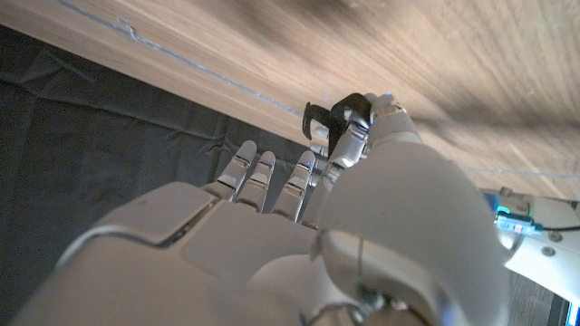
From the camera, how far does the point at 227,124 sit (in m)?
0.611

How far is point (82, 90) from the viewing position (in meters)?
0.457

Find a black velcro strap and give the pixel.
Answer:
(328, 112)

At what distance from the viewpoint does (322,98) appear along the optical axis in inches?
11.56

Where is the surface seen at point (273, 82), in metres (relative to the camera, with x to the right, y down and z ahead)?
(-0.029, -0.116, 0.288)

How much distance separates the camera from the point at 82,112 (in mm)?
460

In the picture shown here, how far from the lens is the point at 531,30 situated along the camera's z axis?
0.395 ft

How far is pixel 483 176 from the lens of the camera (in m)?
0.445

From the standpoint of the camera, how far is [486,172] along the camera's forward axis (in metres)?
0.413

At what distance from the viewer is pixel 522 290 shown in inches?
43.92

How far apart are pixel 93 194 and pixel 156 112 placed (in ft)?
0.750

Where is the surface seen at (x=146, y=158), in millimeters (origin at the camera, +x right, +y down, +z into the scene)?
(-381, -29, 521)

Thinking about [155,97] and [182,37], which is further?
[155,97]

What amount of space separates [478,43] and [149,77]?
0.536 meters

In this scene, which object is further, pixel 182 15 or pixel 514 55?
pixel 182 15

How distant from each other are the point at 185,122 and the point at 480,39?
1.977 feet

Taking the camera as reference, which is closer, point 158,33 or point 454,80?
point 454,80

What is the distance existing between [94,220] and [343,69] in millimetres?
628
